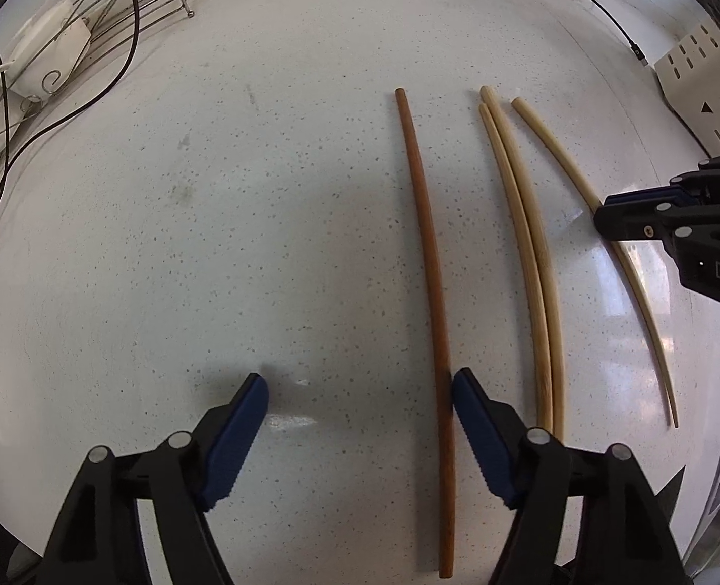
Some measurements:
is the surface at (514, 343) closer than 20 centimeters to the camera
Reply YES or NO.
YES
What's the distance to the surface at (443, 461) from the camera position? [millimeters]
119 millimeters
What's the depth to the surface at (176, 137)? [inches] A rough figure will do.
5 inches
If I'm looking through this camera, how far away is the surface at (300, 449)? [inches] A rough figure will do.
5 inches
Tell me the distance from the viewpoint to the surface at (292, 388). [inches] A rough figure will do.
5 inches
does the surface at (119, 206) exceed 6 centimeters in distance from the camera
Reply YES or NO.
YES
